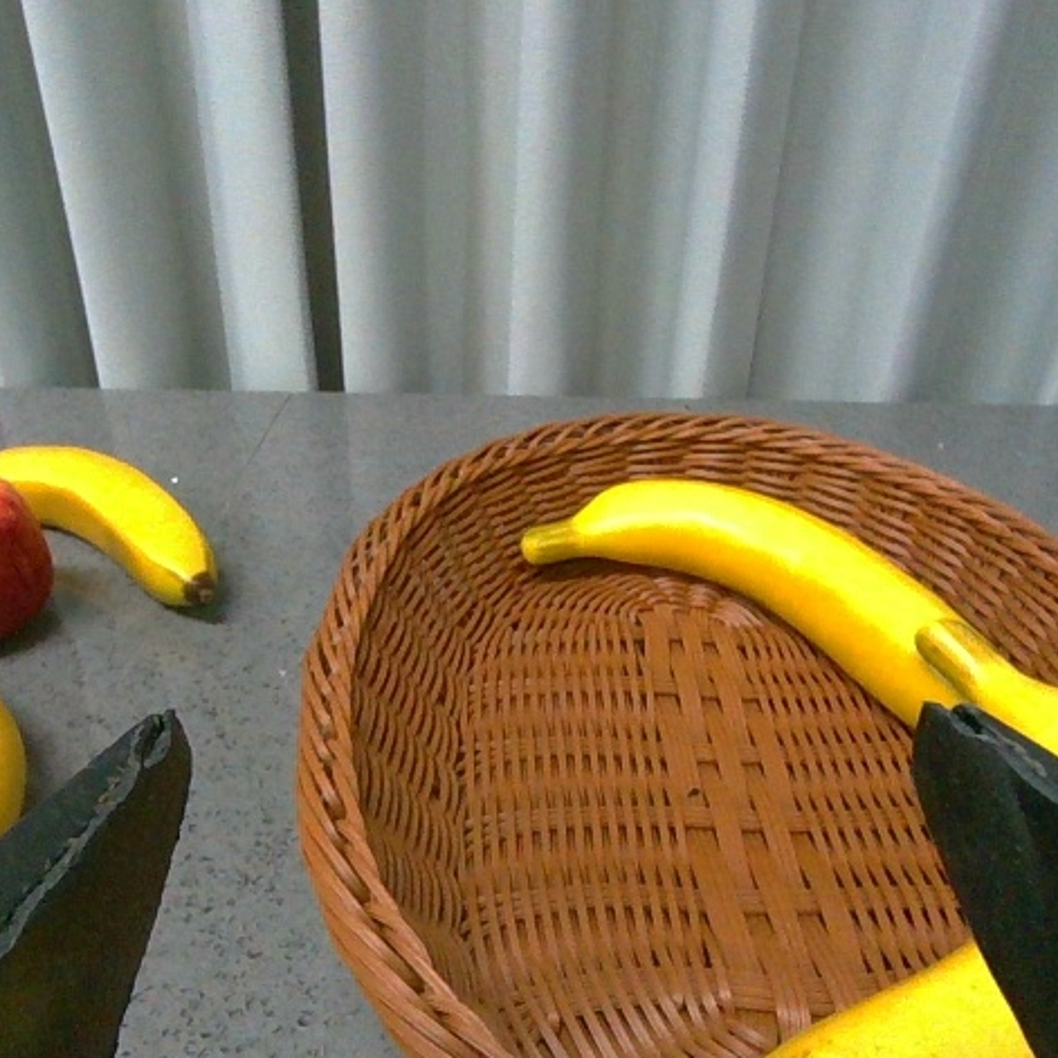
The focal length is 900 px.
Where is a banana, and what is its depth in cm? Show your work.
Location: (86, 495)
Endpoints: (80, 535), (127, 464)
Apparent span = √((127 − 80)² + (535 − 464)²) = 85 px
Physical span ≈ 4.1 cm
Depth = focal length × physical span / apparent span = 900 × 4.1 / 85 = 43.4 cm
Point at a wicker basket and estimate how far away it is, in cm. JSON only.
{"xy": [612, 821], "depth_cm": 27.9}
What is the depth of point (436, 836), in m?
0.265
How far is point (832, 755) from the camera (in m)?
0.303
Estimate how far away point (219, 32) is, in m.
0.525
